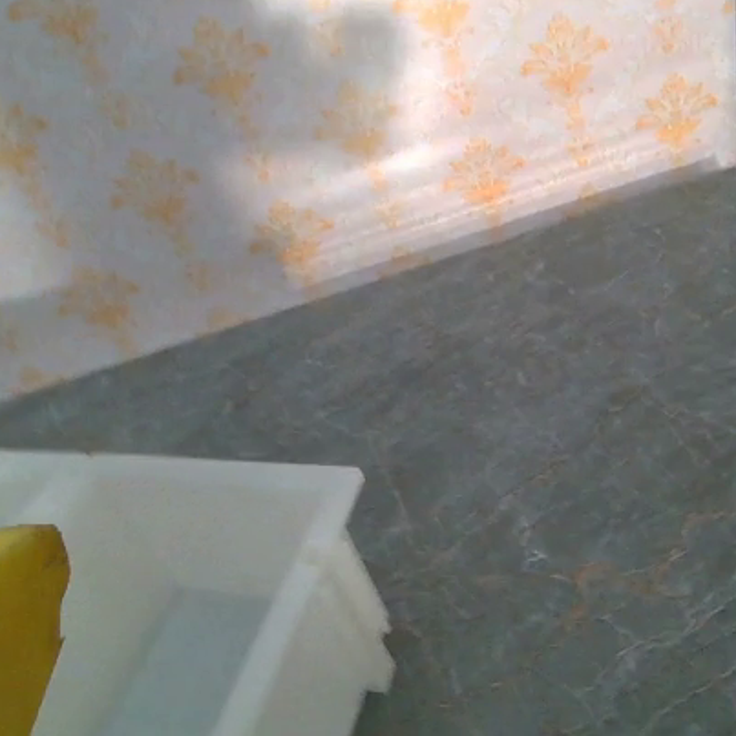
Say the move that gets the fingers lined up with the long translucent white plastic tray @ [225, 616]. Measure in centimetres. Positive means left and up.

[+8.3, -17.7]

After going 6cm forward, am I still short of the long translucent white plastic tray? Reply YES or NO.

YES

